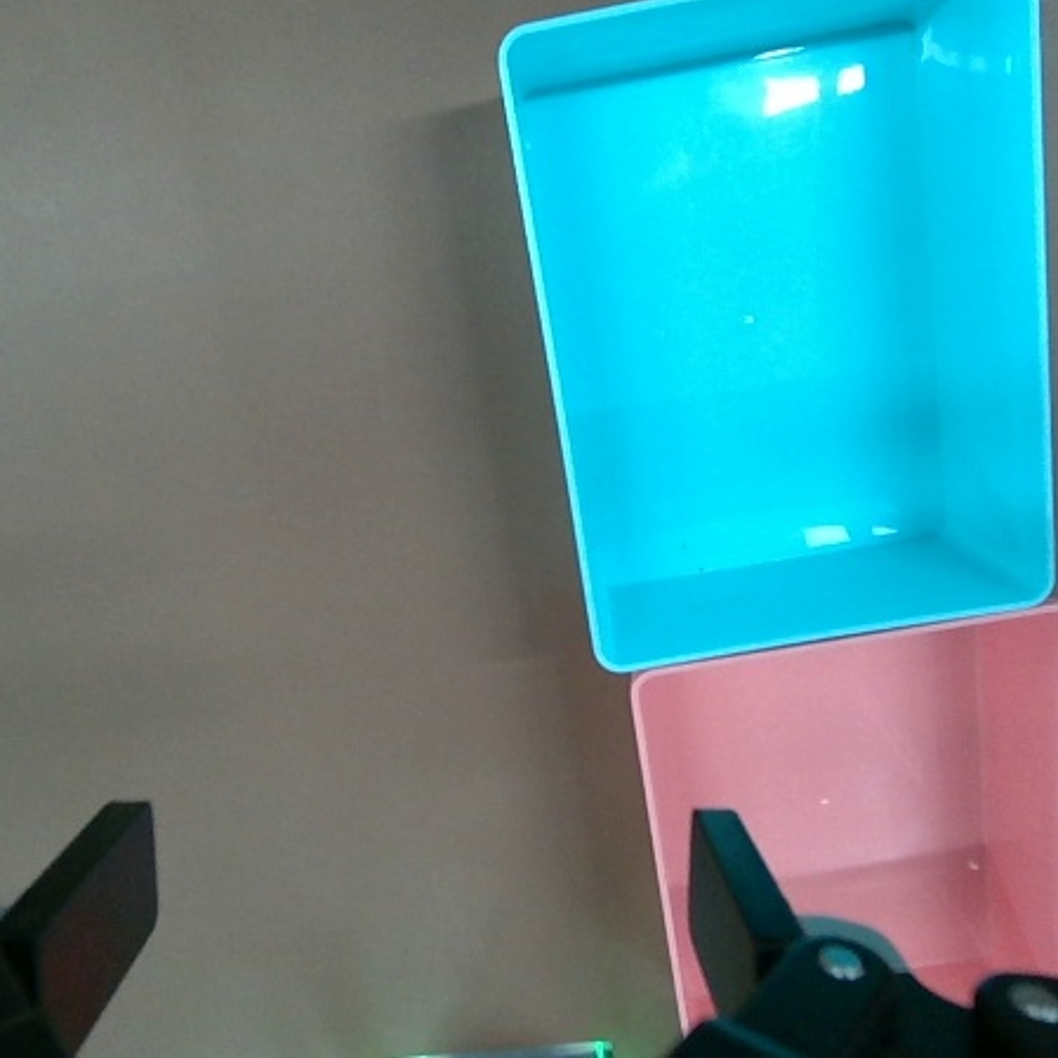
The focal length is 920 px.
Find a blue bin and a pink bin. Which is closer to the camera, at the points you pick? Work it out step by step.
Blue bin: at (781, 180), depth ≈ 51.2 cm
Pink bin: at (901, 769), depth ≈ 60.0 cm
Compare the depths: 51.2 < 60.0
Closer: blue bin
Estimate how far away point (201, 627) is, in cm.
58.4
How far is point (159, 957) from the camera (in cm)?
64.5
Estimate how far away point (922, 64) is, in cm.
48.7
